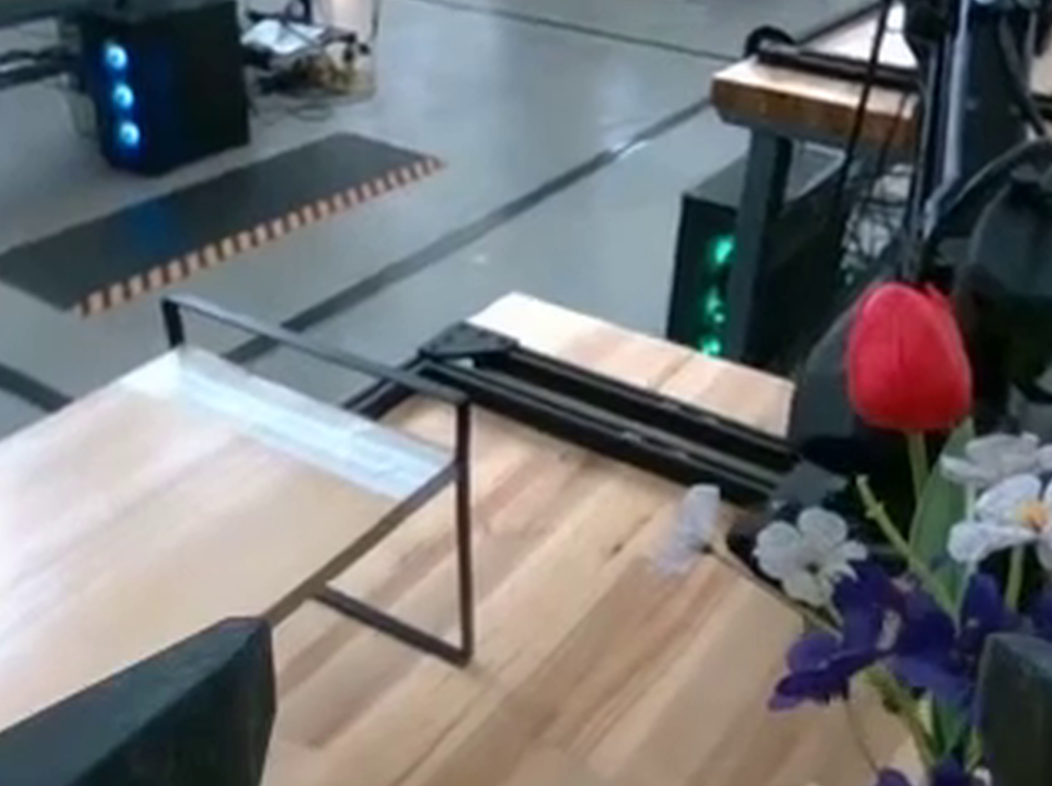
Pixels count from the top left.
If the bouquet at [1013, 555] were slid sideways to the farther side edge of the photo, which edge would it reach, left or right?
left
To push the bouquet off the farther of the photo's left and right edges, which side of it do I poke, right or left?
right
